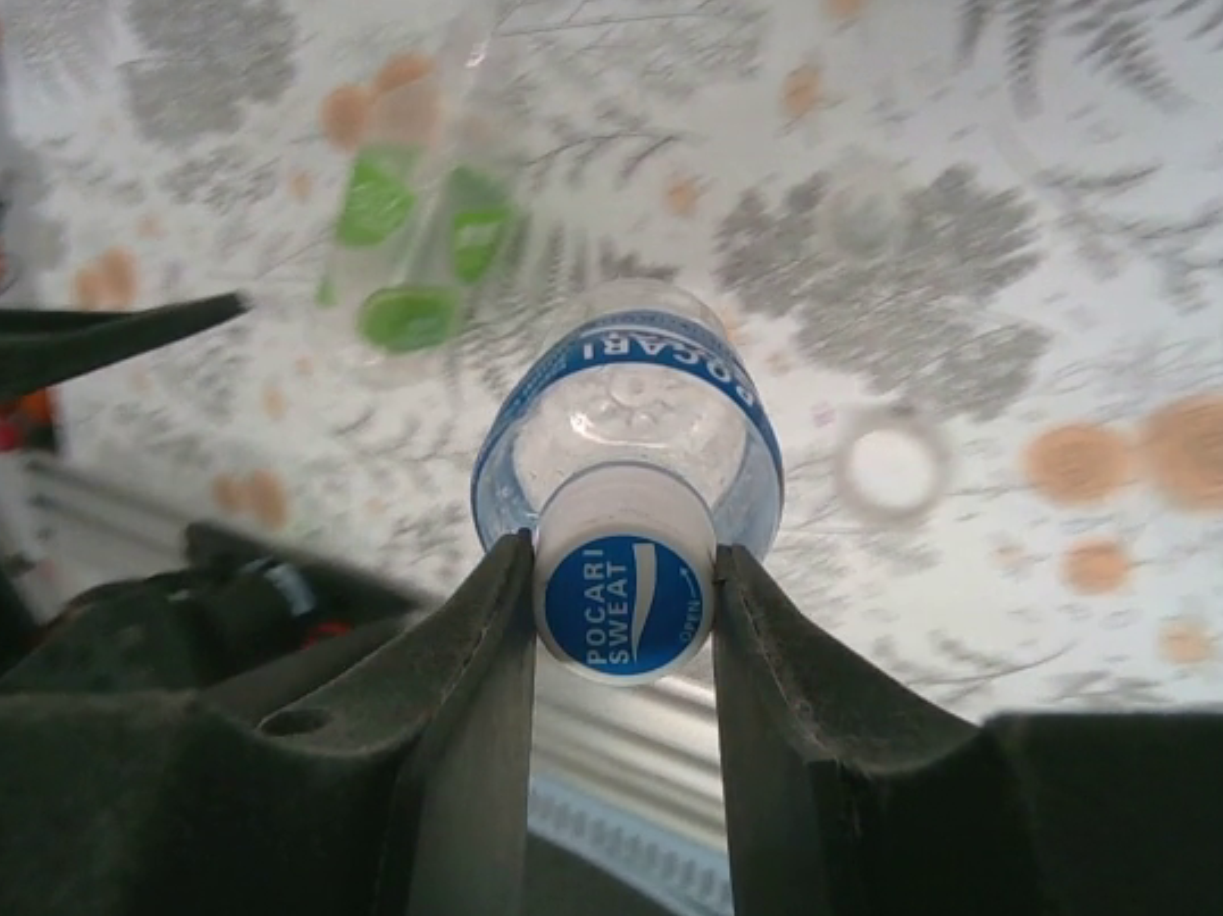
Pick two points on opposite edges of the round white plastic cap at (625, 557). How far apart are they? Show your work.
Actual size ≈ 3.5 cm
Edge pixels: (625, 464), (625, 683)
Size in pixels = 683 - 464 = 219 px
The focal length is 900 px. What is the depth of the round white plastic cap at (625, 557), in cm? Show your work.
Distance = focal length · actual size / size in pixels = 900 · 3.5 / 219 = 14.4 cm
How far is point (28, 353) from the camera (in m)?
0.20
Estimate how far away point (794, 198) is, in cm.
34.0
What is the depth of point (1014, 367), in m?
0.31
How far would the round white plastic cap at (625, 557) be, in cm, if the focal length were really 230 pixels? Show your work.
Distance = focal length · actual size / size in pixels = 230 · 3.5 / 219 = 3.7 cm
